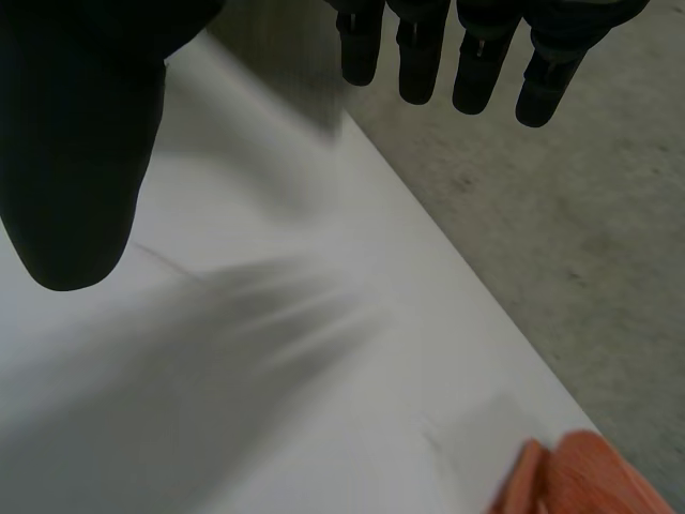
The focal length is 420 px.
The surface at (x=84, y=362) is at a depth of 16.9 cm.
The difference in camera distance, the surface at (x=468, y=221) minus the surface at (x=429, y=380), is 30.6 cm.
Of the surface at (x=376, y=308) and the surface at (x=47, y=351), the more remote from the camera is the surface at (x=376, y=308).
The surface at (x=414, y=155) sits 68.2 cm from the camera.
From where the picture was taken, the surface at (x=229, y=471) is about 18.2 cm away.
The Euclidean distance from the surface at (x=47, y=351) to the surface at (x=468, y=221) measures 58.7 cm.
